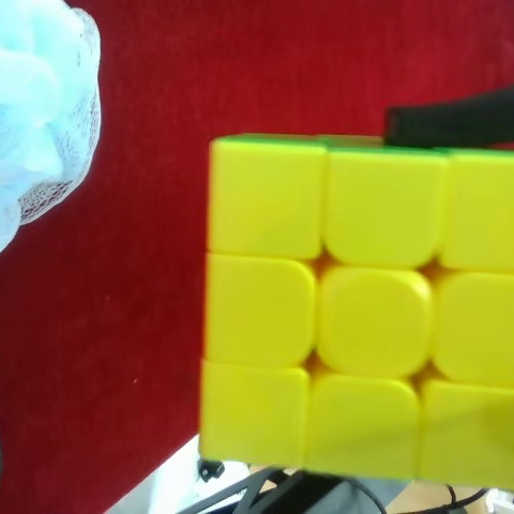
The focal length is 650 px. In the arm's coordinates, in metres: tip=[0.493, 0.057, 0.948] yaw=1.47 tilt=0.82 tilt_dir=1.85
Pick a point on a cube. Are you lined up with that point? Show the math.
Cube: pixel (505, 218)
Spot straight below the gripper: (266, 410)
Gap right in the image ≈ 0.025 m
Gap up in the image ≈ 0.034 m
Image right, in the arm's axes = (cos(yaw), sin(yaw)) = (cos(1.47), sin(1.47)) = (0.101, 0.995)
Image up, in the arm's axes = (-sin(yaw), cos(yaw)) = (-0.995, 0.101)
Move = gap right * image right + gap up * image up = 0.025 * (0.101, 0.995) + 0.034 * (-0.995, 0.101) = (-0.031, 0.028) m
Goal = tip + move = (0.493, 0.057) + (-0.031, 0.028) = (0.462, 0.085) m
Distance to move = sqrt((-0.031)^2 + 0.028^2) = 0.042 m
Lined up (within 0.02 m)? 0.042 >= 0.02, so no
